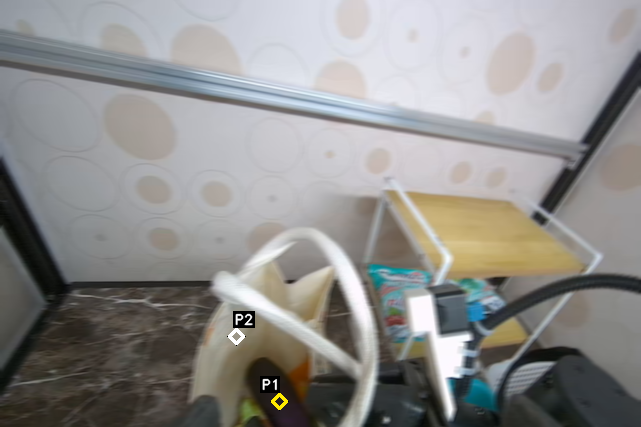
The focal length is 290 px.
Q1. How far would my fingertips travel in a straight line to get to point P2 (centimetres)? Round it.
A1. approx. 29 centimeters

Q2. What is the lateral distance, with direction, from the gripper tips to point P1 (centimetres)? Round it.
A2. 10 centimeters left

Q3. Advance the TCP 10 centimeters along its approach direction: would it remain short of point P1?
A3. yes

